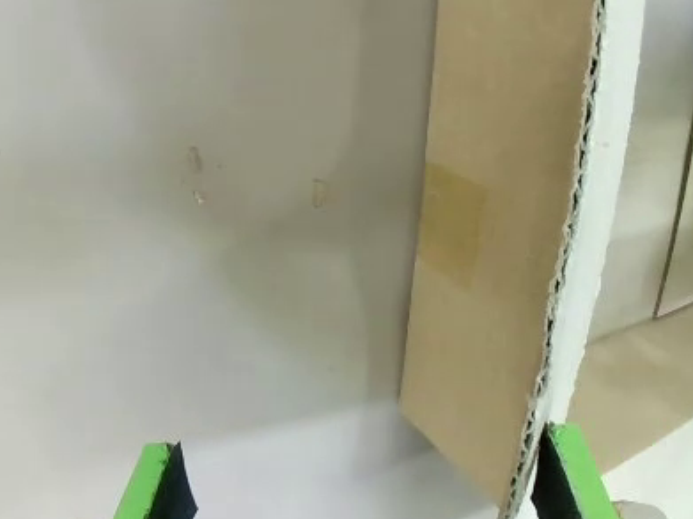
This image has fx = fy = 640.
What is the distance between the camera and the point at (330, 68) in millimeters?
249 mm.
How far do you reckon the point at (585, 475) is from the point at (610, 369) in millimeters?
291 mm.
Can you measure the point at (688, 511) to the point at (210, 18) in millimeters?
445 mm.
